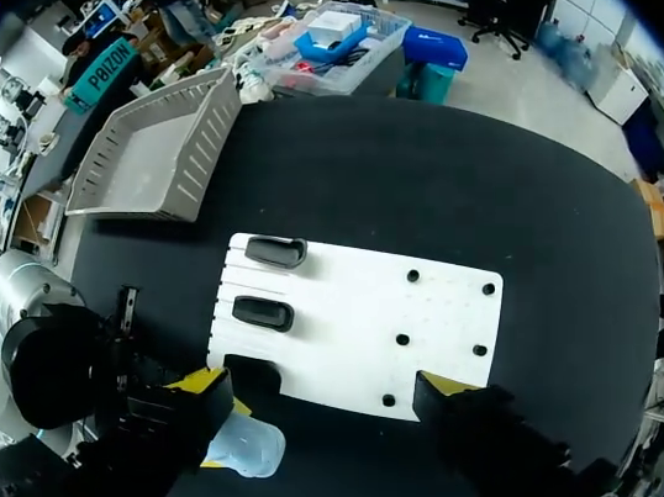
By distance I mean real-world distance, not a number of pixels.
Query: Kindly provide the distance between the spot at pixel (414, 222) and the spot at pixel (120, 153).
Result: 59.4 centimetres
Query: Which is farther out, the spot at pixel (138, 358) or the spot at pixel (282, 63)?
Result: the spot at pixel (282, 63)
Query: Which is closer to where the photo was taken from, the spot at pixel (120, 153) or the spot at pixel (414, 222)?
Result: the spot at pixel (414, 222)
